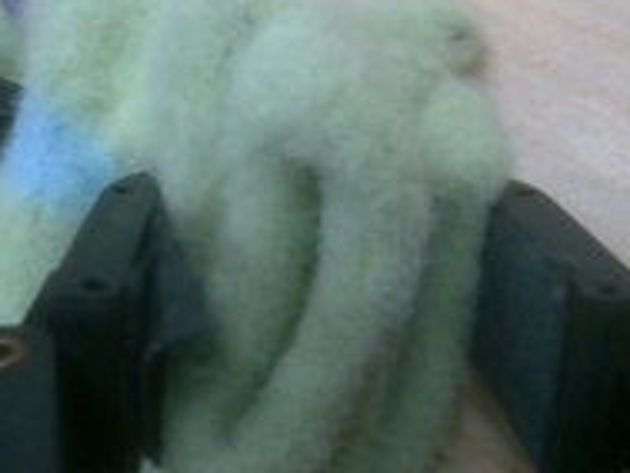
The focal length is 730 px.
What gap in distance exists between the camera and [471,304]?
0.091m

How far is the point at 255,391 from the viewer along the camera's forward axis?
8.9 cm

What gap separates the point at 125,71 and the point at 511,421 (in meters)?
0.066

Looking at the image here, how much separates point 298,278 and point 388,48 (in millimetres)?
33

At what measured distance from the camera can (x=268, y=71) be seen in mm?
87

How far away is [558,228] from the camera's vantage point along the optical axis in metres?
0.083

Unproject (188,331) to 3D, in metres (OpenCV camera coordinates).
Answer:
(-0.015, 0.011, 0.084)

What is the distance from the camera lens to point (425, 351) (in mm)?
91

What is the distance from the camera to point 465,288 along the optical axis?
91 mm

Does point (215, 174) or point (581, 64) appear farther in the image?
point (581, 64)

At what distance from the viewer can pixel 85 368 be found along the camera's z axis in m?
0.070

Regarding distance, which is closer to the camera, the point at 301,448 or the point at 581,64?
the point at 301,448

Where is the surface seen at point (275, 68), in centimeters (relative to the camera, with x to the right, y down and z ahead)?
(-0.5, -2.0, 8.6)

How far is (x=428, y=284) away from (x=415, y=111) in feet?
0.070

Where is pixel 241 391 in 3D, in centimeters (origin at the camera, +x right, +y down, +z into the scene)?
(-0.9, 1.8, 8.8)

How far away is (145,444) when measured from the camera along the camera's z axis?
0.263 ft

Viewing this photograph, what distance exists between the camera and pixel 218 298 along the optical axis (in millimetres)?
87

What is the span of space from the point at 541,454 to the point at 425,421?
1.6 cm

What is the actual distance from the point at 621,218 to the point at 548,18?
0.036 metres
